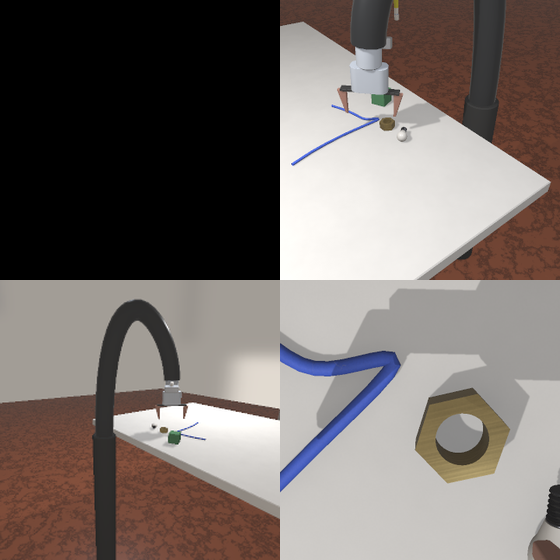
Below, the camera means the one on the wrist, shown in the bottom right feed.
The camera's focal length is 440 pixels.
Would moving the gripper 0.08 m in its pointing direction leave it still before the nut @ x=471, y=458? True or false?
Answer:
false
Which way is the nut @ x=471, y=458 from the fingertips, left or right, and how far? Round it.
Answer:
0.04 m to the right
